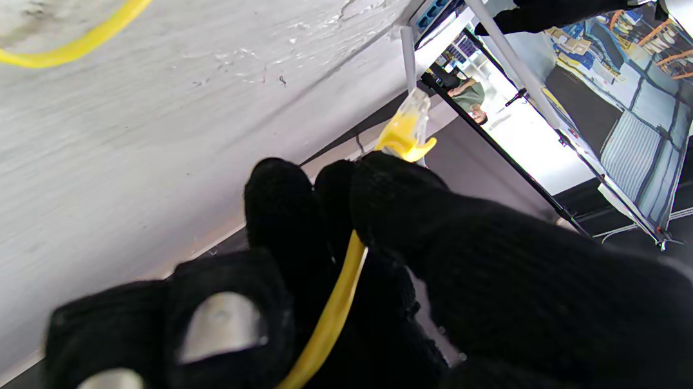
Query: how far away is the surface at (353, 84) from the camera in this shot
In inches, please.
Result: 19.1 in.
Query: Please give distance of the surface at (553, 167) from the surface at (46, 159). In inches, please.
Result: 180.6 in.
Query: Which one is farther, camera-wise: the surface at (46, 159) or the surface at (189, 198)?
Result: The surface at (189, 198).
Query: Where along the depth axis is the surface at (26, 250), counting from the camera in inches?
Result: 8.7 in.
